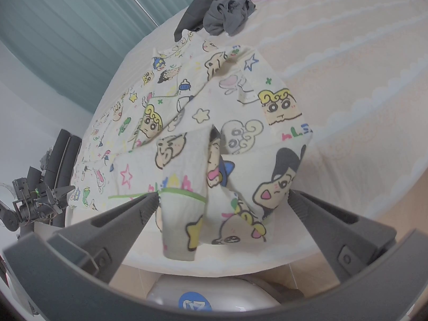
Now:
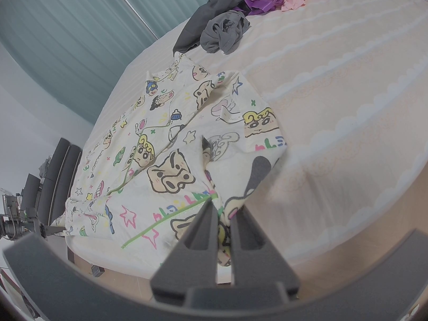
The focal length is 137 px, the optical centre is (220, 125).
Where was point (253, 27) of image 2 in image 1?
[259, 9]
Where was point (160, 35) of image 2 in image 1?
[160, 22]
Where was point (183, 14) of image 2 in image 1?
[185, 1]
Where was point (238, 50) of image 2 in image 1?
[243, 31]
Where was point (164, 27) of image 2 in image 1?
[164, 15]
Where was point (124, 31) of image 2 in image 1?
[124, 19]
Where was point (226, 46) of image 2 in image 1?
[231, 28]
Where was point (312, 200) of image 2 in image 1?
[329, 185]
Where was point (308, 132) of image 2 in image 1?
[323, 112]
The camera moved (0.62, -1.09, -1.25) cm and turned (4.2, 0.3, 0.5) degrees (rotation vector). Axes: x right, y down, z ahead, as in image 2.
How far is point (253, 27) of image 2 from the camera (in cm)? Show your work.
Same point in image 1: (259, 9)
Lens distortion: too large to triangulate
Depth ~ 29.5 cm
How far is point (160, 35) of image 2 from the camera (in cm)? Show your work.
Same point in image 1: (160, 22)
Lens distortion: too large to triangulate
Depth ~ 124.2 cm
